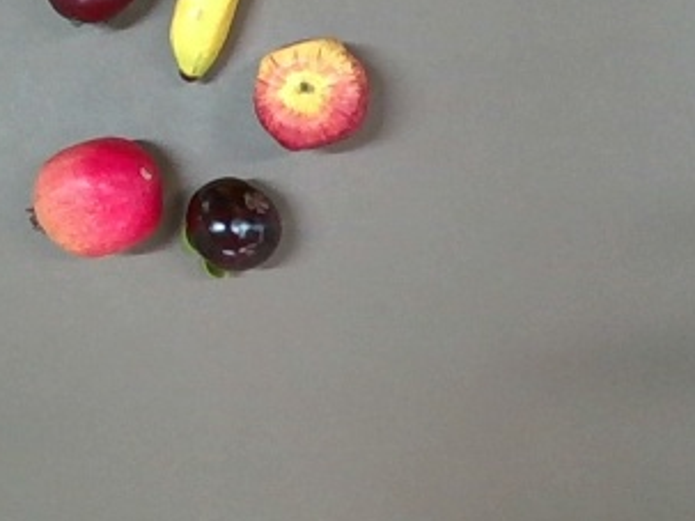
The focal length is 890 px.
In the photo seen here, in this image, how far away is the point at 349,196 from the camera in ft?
1.968

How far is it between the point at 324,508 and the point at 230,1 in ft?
1.147

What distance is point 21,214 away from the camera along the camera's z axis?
0.631m

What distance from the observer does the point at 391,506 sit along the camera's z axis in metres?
0.624

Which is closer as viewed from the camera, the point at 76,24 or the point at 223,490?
the point at 76,24

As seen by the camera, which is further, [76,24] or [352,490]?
[352,490]

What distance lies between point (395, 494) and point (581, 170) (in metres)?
0.258

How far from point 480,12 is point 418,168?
10.8 cm

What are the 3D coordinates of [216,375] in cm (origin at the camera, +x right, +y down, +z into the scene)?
(-9.1, 8.1, 62.8)

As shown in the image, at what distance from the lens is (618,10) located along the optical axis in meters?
0.562

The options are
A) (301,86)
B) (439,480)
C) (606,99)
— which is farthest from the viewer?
(439,480)

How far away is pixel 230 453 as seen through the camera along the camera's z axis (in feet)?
2.081

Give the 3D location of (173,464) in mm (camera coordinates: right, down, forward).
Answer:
(-124, 147, 641)

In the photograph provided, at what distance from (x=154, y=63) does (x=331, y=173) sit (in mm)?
139

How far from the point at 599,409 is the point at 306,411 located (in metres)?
0.203

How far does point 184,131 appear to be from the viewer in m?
0.609

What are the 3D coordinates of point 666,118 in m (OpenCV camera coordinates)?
(0.206, -0.092, 0.566)

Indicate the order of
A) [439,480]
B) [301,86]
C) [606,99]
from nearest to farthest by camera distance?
[301,86] < [606,99] < [439,480]

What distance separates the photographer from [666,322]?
0.583 m

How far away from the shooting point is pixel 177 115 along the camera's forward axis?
609 millimetres

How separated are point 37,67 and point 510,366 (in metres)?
0.379

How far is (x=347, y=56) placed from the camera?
0.535m
